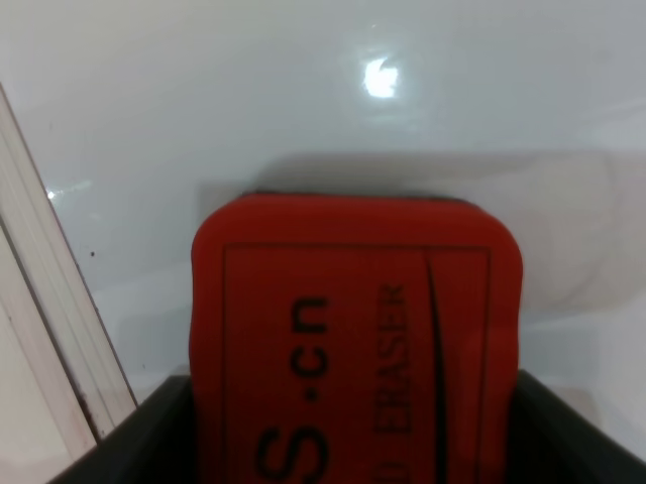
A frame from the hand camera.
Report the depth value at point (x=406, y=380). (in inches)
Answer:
3.9 inches.
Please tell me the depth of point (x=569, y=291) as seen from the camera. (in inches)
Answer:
4.9 inches.
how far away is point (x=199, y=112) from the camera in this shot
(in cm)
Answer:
12.2 centimeters.
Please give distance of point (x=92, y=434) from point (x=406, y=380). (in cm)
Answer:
7.4 centimeters.
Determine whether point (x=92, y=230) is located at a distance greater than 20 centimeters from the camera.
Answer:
No.
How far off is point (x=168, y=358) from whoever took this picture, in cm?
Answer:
13.0 centimeters.
